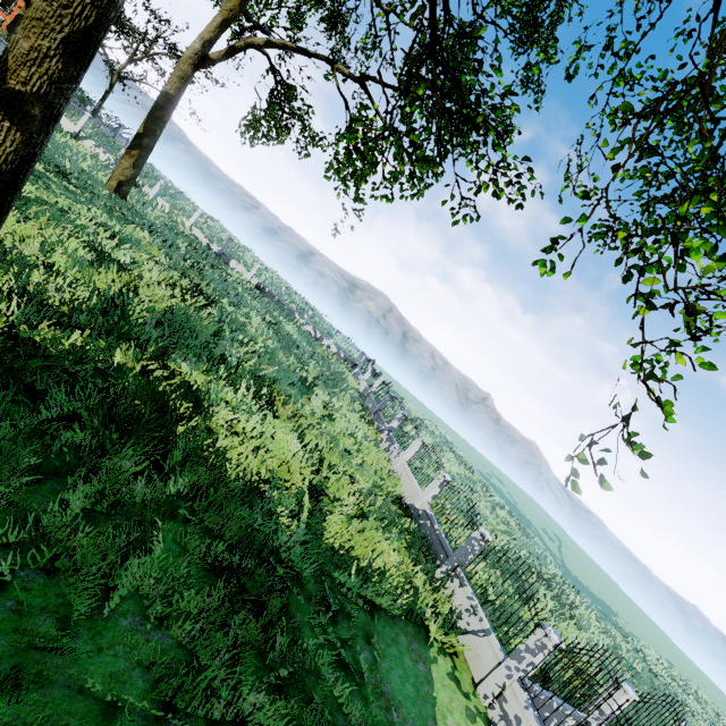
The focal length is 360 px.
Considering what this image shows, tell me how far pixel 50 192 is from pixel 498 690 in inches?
873

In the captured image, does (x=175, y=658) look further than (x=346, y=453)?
No

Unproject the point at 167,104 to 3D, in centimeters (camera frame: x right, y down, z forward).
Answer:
(-1117, -1473, 2072)

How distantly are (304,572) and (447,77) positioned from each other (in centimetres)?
1136

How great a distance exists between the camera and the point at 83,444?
6.04 meters

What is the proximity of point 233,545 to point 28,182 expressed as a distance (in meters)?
16.3

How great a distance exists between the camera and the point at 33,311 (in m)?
7.41

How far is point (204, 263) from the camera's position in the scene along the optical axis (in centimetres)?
2519

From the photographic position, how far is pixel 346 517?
10516 millimetres

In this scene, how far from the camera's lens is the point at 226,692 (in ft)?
14.9

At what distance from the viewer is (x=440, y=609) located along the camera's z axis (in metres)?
10.1

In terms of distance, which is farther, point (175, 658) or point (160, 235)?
point (160, 235)

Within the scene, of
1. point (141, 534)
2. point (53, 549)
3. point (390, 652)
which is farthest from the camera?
point (390, 652)

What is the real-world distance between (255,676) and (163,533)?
2.47 metres

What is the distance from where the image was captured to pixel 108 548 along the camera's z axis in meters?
4.98

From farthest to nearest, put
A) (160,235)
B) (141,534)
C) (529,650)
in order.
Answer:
(160,235), (529,650), (141,534)

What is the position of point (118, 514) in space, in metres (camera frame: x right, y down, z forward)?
(-3.70, 2.29, 5.49)

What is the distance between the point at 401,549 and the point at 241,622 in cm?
717

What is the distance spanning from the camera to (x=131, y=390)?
25.6ft

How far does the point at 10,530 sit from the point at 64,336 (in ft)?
15.7

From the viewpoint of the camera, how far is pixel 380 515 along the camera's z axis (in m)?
12.1

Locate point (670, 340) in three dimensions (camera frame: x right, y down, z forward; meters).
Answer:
(7.45, -0.54, 8.78)

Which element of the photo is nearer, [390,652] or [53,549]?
[53,549]
